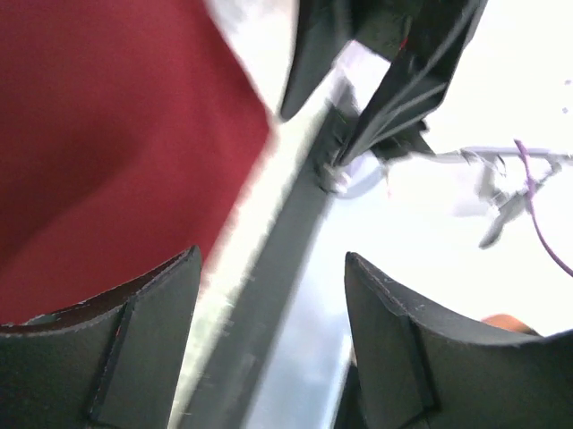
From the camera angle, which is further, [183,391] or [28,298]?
[183,391]

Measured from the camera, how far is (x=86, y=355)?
0.214ft

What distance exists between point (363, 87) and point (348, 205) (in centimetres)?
22.9

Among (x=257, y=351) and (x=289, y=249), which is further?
(x=289, y=249)

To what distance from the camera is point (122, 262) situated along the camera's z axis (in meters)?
0.222

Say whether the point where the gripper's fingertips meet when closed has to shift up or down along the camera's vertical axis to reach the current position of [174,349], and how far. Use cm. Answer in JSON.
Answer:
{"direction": "down", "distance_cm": 2.6}

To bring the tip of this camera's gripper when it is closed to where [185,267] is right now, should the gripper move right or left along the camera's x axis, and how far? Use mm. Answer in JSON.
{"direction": "left", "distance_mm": 30}

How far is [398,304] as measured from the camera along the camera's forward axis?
0.290 feet

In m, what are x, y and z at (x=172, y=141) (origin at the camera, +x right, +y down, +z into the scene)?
(-0.080, -0.054, 0.249)

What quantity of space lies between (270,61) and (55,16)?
23.1 centimetres

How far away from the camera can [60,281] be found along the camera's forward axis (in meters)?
0.188

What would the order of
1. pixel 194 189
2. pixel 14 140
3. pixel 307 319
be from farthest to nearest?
pixel 307 319 → pixel 194 189 → pixel 14 140

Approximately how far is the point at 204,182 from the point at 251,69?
0.422 feet

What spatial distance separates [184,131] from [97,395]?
0.714 ft

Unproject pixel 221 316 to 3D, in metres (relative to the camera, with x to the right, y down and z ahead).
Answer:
(-0.061, 0.096, 0.334)

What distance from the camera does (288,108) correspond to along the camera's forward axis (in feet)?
0.784

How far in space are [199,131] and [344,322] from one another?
1.888 feet

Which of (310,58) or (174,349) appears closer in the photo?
(174,349)

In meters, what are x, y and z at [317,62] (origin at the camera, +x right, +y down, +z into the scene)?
(0.021, -0.101, 0.228)

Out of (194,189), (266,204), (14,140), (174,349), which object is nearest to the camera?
(174,349)

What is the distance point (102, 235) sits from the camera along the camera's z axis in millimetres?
206

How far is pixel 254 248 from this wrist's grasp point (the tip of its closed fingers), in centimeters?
23.0

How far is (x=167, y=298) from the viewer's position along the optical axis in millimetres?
109

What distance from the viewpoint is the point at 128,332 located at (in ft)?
0.269

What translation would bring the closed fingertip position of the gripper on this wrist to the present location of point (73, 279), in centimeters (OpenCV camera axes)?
(-11.2, 1.7, 4.5)

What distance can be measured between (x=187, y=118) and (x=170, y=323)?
0.187 metres

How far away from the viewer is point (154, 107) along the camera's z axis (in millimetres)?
230
